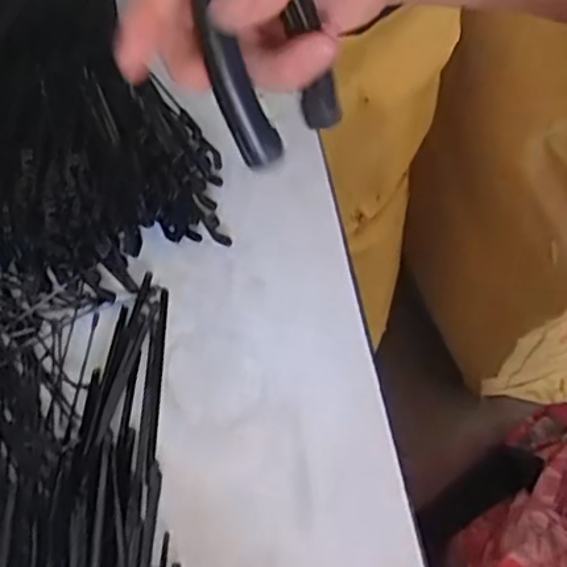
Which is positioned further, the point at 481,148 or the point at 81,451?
the point at 481,148

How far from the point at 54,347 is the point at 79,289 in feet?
0.11

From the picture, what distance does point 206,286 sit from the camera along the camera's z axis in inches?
15.76

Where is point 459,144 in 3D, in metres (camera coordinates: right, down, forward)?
(0.182, -0.147, 0.775)

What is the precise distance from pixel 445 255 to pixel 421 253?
0.03 m

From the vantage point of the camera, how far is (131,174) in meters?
0.40

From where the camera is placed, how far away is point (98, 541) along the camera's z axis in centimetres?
34.6

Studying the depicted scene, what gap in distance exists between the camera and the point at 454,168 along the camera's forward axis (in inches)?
31.69

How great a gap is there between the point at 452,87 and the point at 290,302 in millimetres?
398

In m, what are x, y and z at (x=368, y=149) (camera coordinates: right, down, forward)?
(0.077, -0.123, 0.671)

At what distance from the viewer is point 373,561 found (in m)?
0.34

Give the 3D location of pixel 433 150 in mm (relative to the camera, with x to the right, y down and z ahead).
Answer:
(158, -143, 792)

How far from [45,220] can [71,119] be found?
0.229 ft

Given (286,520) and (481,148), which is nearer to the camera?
(286,520)

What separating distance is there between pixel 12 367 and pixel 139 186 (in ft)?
0.38

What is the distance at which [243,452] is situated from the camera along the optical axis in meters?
0.36

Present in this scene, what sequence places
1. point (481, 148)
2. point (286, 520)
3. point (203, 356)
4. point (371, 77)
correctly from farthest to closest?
point (481, 148), point (371, 77), point (203, 356), point (286, 520)

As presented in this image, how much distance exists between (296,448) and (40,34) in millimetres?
310

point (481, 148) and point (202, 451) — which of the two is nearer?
point (202, 451)

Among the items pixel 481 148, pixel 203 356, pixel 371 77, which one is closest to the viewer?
pixel 203 356

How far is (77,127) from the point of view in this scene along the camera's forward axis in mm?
418

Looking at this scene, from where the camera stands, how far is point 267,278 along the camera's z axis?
401 millimetres

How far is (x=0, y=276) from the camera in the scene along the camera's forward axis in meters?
0.40
